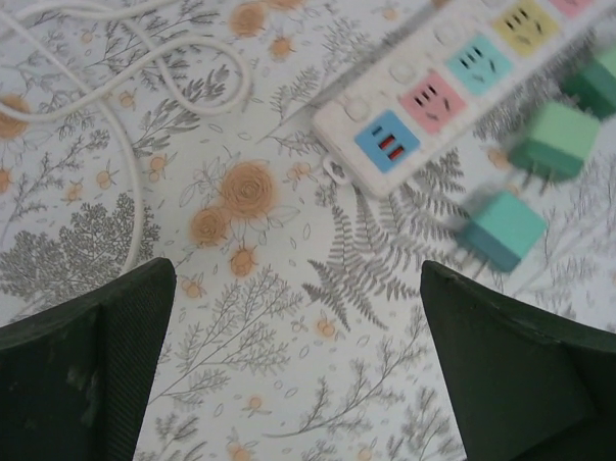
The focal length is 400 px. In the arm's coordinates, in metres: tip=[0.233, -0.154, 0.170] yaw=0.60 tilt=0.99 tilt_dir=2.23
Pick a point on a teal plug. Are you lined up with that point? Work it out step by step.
Teal plug: at (556, 147)
Spot straight below the gripper: (317, 266)
Gap right in the picture ≈ 0.167 m
Gap up in the picture ≈ 0.082 m
Picture right, in the arm's axes = (cos(yaw), sin(yaw)) = (cos(0.60), sin(0.60)) = (0.825, 0.565)
Picture up, in the arm's axes = (-sin(yaw), cos(yaw)) = (-0.565, 0.825)
Move = gap right × picture right + gap up × picture up = 0.167 × (0.825, 0.565) + 0.082 × (-0.565, 0.825) = (0.091, 0.162) m
Target = tip + move = (0.233, -0.154) + (0.091, 0.162) = (0.324, 0.008) m
Length of the move = √(0.091² + 0.162²) = 0.186 m
Lined up (within 0.02 m)? 0.186 ≥ 0.02, so no
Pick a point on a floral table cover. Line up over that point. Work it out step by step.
Floral table cover: at (299, 356)
Spot straight below the gripper: (317, 266)
Gap right in the picture ≈ -0.013 m
Gap up in the picture ≈ -0.069 m
Picture right, in the arm's axes = (cos(yaw), sin(yaw)) = (cos(0.60), sin(0.60)) = (0.825, 0.565)
Picture up, in the arm's axes = (-sin(yaw), cos(yaw)) = (-0.565, 0.825)
Move = gap right × picture right + gap up × picture up = -0.013 × (0.825, 0.565) + (-0.069) × (-0.565, 0.825) = (0.028, -0.064) m
Target = tip + move = (0.233, -0.154) + (0.028, -0.064) = (0.261, -0.218) m
Length of the move = √(0.028² + (-0.064)²) = 0.070 m
Lined up before moving (within 0.02 m)? 0.070 ≥ 0.02, so no
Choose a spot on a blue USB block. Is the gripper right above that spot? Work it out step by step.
Blue USB block: at (385, 140)
Spot straight below the gripper: (317, 266)
Gap right in the picture ≈ 0.050 m
Gap up in the picture ≈ 0.088 m
Picture right, in the arm's axes = (cos(yaw), sin(yaw)) = (cos(0.60), sin(0.60)) = (0.825, 0.565)
Picture up, in the arm's axes = (-sin(yaw), cos(yaw)) = (-0.565, 0.825)
Move = gap right × picture right + gap up × picture up = 0.050 × (0.825, 0.565) + 0.088 × (-0.565, 0.825) = (-0.008, 0.101) m
Target = tip + move = (0.233, -0.154) + (-0.008, 0.101) = (0.225, -0.053) m
Length of the move = √((-0.008)² + 0.101²) = 0.101 m
Lined up (within 0.02 m)? 0.101 ≥ 0.02, so no
